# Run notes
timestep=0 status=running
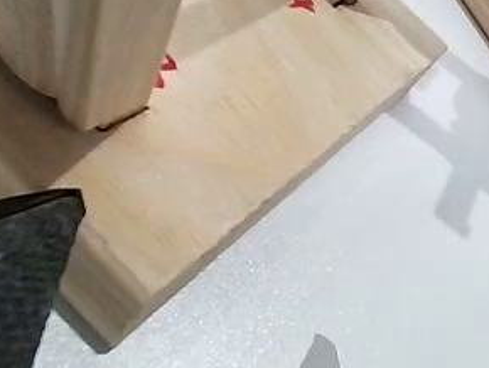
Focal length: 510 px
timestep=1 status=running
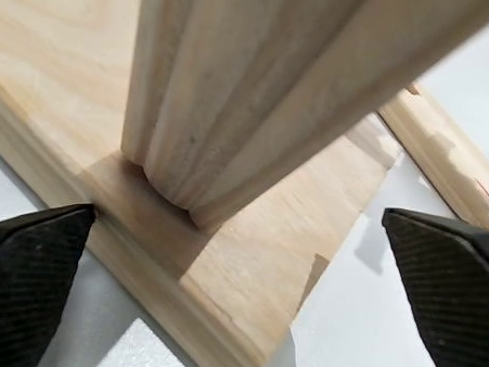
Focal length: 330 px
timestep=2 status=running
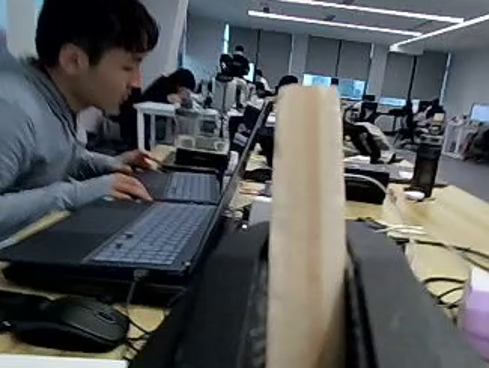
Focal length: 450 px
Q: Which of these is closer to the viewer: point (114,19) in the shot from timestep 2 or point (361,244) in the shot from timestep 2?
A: Point (361,244) in the shot from timestep 2
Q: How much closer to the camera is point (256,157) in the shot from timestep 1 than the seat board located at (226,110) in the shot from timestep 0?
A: 7.1 cm
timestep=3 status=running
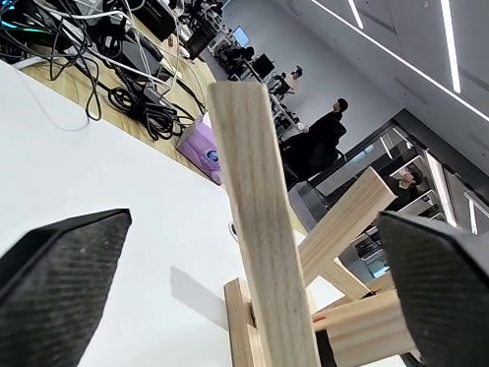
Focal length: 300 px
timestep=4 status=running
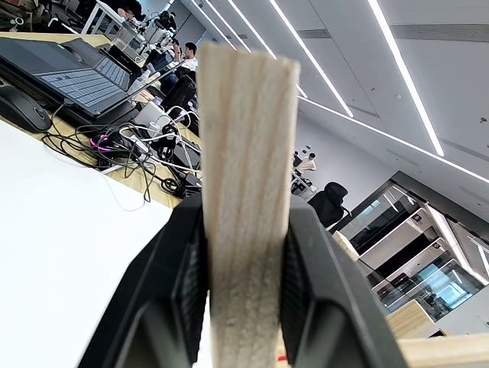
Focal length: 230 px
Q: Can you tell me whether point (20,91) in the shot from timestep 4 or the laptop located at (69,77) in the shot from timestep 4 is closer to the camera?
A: Point (20,91) in the shot from timestep 4
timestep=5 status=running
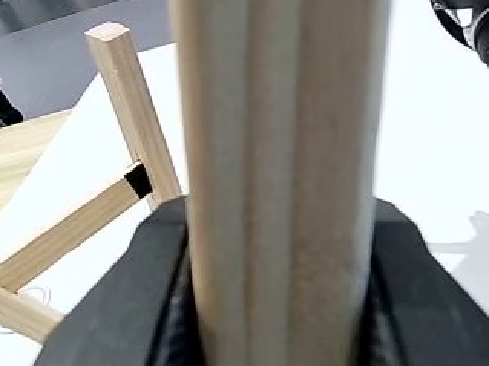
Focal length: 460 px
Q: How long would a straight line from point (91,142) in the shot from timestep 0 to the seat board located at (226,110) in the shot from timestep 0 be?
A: 3.6 cm
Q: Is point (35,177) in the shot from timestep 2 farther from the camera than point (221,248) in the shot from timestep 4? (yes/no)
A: Yes
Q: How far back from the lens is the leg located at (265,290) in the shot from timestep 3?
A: 8.5 cm
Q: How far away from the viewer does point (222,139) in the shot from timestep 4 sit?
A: 6.0 cm
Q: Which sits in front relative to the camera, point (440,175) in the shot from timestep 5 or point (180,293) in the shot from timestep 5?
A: Point (180,293) in the shot from timestep 5
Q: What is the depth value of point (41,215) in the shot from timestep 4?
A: 29.8 cm
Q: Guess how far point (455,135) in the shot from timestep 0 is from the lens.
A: 20.0 cm
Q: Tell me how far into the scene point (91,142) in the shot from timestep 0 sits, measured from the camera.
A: 11.9 cm
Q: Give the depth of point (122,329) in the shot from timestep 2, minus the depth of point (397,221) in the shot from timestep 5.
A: 44.7 cm
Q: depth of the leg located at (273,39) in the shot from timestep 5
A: 5.2 cm
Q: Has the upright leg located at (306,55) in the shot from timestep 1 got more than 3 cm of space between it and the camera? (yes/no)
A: Yes
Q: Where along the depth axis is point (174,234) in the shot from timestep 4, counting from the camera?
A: 6.6 cm
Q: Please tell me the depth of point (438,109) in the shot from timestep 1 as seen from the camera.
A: 25.1 cm
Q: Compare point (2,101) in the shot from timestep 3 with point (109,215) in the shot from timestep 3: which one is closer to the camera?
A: Point (109,215) in the shot from timestep 3
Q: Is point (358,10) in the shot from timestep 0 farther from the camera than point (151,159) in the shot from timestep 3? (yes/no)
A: No
